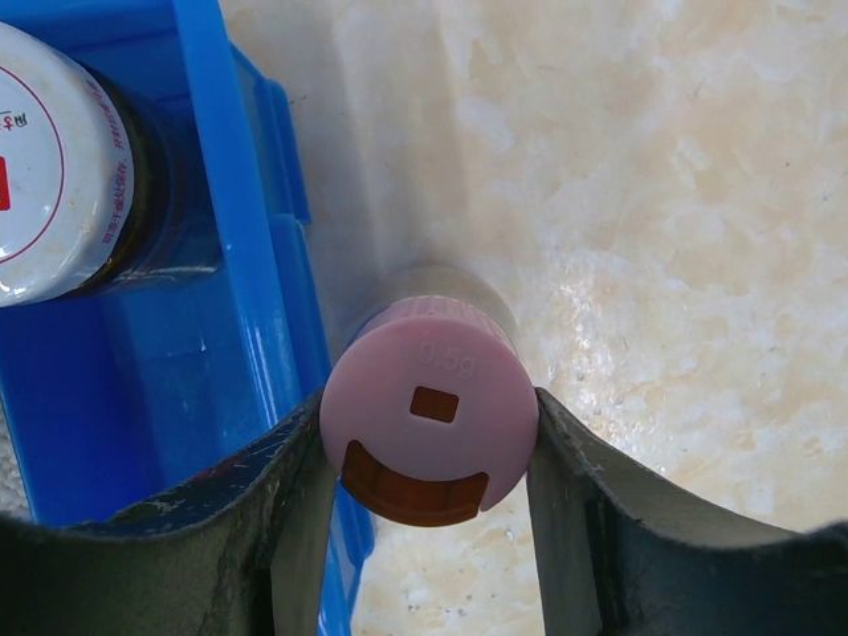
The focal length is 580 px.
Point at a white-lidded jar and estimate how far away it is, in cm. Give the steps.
Location: (27, 202)
Edges: (29, 36), (29, 301)
Span in the image = 301 − 36 = 265 px
Actual span ≈ 5.5 cm
Distance from the camera = focal length × actual span ÷ span in the image = 580 × 5.5 ÷ 265 = 12.0 cm
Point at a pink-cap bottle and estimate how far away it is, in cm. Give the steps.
Location: (428, 400)
Edges: (348, 350), (529, 457)
Span in the image = √((529 − 348)² + (457 − 350)²) = 210 px
Actual span ≈ 4.3 cm
Distance from the camera = focal length × actual span ÷ span in the image = 580 × 4.3 ÷ 210 = 11.9 cm
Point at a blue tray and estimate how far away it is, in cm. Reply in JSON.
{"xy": [151, 376], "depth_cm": 22.5}
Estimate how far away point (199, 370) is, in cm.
22.5
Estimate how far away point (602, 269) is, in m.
0.23
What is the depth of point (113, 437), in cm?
21.2
